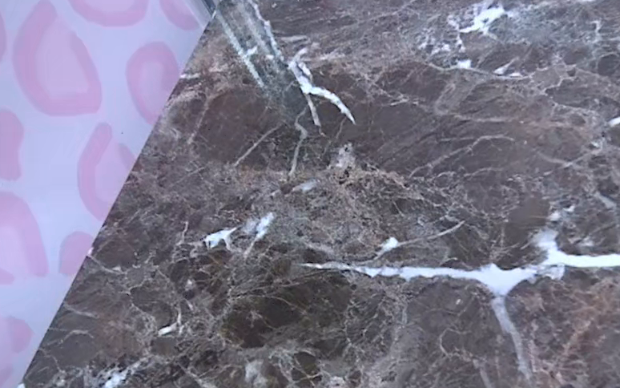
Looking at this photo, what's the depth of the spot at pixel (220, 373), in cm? around 26.2 cm
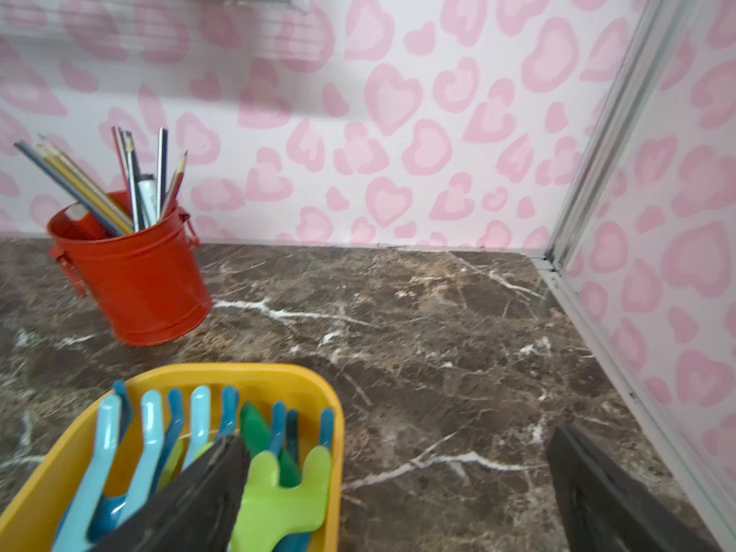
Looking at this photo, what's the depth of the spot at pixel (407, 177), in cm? around 45.5 cm
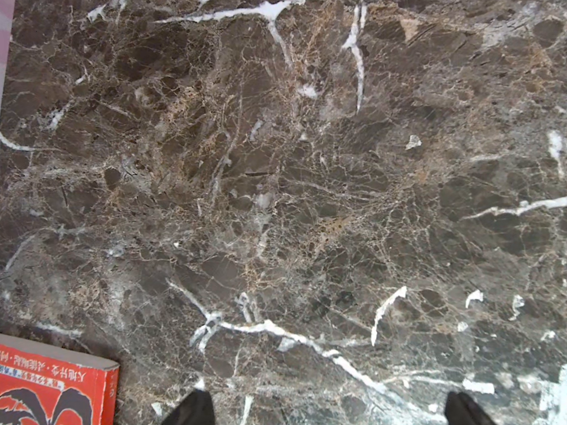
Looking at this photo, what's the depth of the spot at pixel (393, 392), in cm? around 20.3 cm
